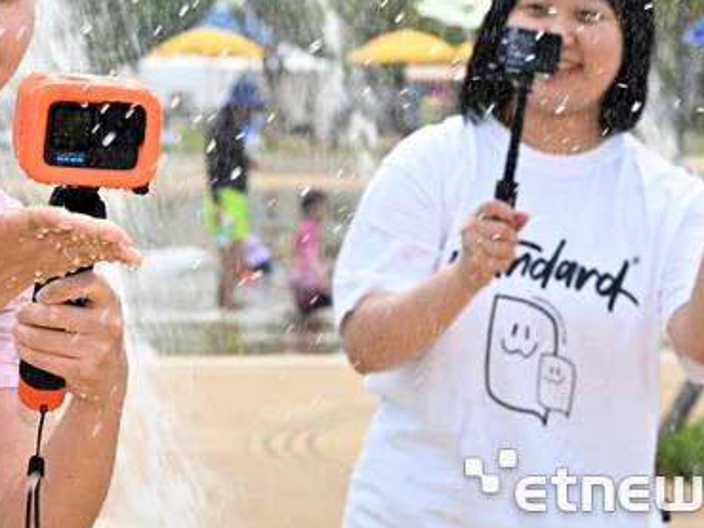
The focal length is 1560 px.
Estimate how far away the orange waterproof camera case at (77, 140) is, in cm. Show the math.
Edges: (12, 133), (161, 133)
True size ≈ 14.1 cm
Size in pixels = 161 − 12 = 149 px
Distance from the camera = focal length × true size ÷ size in pixels = 1560 × 14.1 ÷ 149 = 147.6 cm
